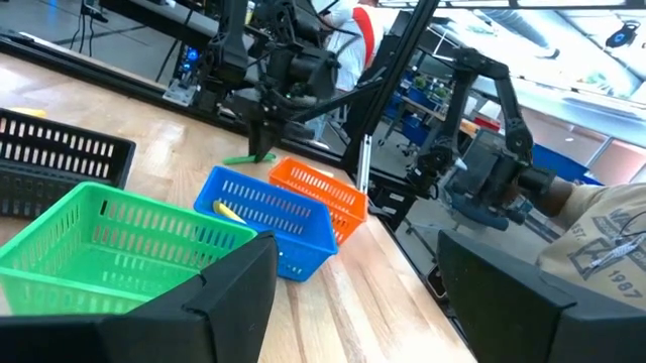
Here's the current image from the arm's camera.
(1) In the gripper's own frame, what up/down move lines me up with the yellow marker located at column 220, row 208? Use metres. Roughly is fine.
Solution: Move 0.10 metres down.
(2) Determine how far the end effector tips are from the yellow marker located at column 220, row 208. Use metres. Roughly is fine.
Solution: Distance is 0.31 metres.
